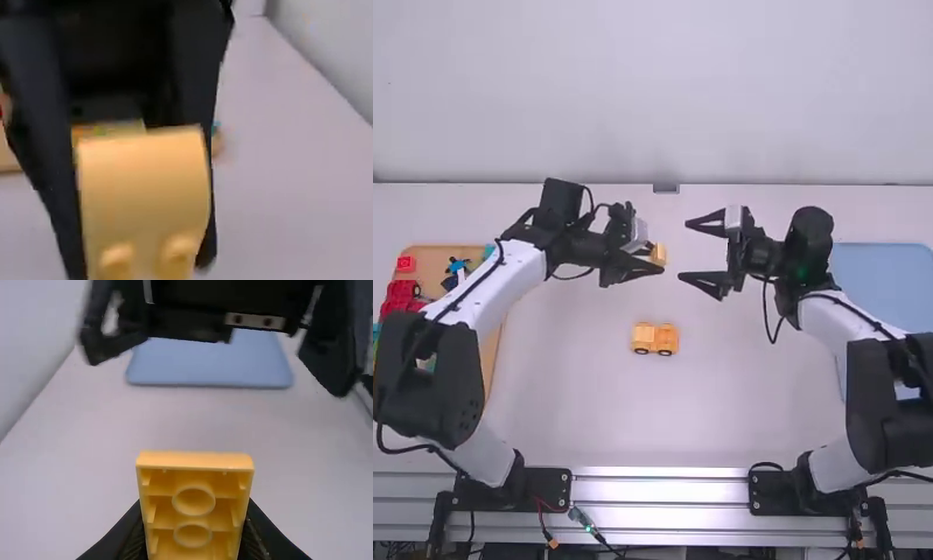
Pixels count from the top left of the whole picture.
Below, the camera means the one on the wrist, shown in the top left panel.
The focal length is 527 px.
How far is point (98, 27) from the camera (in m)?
0.172
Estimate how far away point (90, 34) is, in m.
0.173
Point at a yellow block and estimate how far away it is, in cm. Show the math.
Position in the image: (143, 202)
Opposite edges: (83, 213), (210, 202)
Size in the image = √((210 - 83)² + (213 - 202)²) = 127 px
True size ≈ 3.1 cm
Depth = focal length × true size / size in the image = 527 × 3.1 / 127 = 12.9 cm
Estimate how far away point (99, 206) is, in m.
0.123
